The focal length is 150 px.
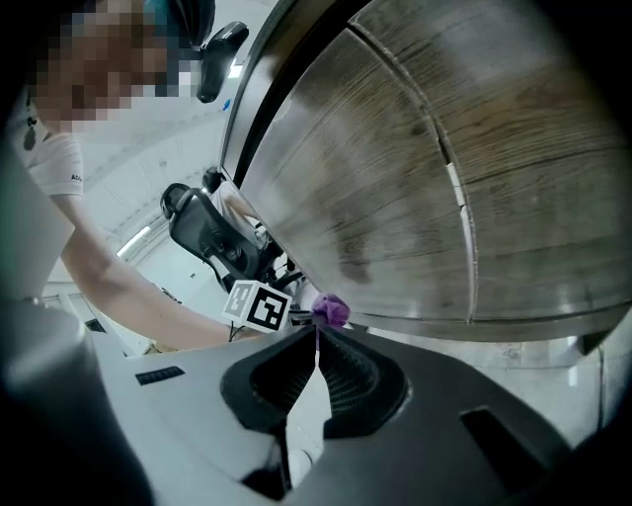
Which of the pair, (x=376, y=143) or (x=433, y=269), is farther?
(x=433, y=269)

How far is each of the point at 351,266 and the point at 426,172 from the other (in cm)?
20.3

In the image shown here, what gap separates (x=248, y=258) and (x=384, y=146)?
0.901m

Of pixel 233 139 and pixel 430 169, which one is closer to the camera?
pixel 430 169

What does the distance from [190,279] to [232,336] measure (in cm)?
495.1

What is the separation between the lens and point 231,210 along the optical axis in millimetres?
917

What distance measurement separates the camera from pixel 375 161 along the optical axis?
0.144 m

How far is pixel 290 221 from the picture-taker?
0.993ft

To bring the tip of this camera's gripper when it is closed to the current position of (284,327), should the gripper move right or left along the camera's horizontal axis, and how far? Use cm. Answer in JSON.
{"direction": "left", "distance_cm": 4.2}

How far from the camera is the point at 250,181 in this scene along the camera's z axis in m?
0.291

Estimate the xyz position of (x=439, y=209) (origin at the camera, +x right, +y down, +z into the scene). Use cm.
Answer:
(13.5, -4.8, 13.3)

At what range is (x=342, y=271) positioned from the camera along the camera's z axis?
315 millimetres

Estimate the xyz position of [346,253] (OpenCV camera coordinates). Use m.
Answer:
(0.054, 0.002, 0.271)

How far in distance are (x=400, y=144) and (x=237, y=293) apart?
28.6 centimetres

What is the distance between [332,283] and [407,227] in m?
0.241

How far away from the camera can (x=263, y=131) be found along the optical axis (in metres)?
0.192

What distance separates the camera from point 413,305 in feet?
0.831

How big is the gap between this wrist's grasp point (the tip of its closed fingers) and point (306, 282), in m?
1.167

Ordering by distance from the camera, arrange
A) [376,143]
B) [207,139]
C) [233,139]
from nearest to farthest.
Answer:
1. [376,143]
2. [233,139]
3. [207,139]

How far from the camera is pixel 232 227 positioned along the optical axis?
82.5cm

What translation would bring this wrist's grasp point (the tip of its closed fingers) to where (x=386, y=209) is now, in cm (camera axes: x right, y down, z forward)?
(9.4, -10.8, 6.7)

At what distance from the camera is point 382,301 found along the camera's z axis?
30.1 centimetres

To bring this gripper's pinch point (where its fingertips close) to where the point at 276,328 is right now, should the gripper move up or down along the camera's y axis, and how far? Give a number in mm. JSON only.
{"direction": "down", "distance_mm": 58}

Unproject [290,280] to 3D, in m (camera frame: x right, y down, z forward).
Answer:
(-0.214, 0.227, 1.201)

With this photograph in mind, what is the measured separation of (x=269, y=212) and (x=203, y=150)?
3.680 metres

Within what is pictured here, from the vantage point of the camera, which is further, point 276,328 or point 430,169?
point 276,328

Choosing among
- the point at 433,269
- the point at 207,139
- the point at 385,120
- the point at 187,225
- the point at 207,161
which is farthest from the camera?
the point at 207,161
